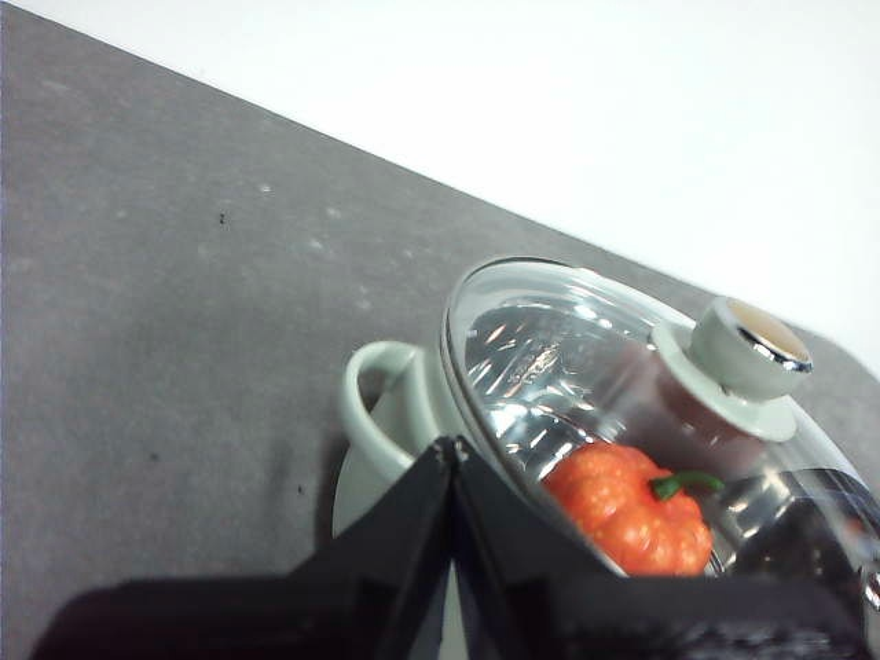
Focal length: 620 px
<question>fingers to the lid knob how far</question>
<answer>~159 mm.</answer>
